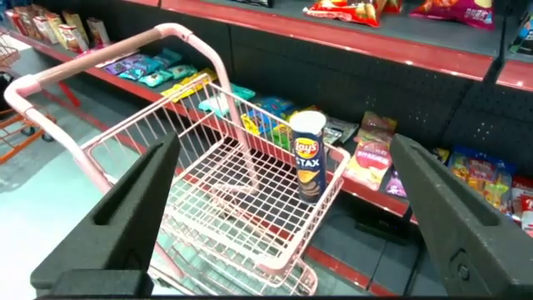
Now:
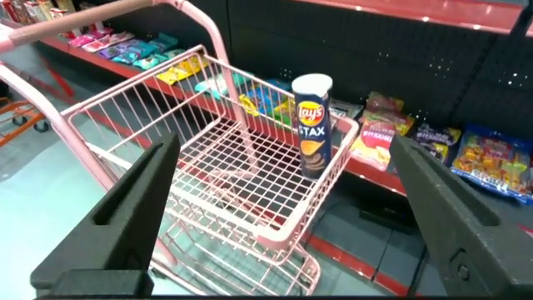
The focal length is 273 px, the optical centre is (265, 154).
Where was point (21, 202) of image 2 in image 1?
[30, 211]
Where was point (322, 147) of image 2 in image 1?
[317, 176]
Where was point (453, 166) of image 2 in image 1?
hidden
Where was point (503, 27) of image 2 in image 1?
[477, 75]
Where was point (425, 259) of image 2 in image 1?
[417, 269]
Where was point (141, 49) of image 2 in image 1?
[147, 65]
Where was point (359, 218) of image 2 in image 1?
[355, 230]
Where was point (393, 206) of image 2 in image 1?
[386, 220]
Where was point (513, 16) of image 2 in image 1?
[485, 65]
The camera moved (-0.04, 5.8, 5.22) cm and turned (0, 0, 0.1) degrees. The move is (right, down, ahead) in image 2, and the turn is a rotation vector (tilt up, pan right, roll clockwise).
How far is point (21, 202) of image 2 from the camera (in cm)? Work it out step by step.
Match in image 1: (30, 211)
Lens distortion: small
Corrected for the turn = (30, 211) rotated by (0, 0, -0.1) degrees = (30, 211)
Shift in x = 30 - 21 = 9 px, too small to triangulate
Depth: about 130.6 cm
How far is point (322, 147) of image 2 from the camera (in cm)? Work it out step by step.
Match in image 1: (317, 176)
Lens distortion: small
Corrected for the turn = (317, 176) rotated by (0, 0, -0.1) degrees = (317, 176)
Shift in y = 176 - 147 = 29 px
Pixels from centre = 176 - 154 = 22 px
Depth = (focal length * move down - pixels from centre * move ahead) / shift = (273 * 5.8 - 22 * 5.22) / 29 = (1583.4 - 114.84) / 29 = 1468.56 / 29 = 50.6 cm
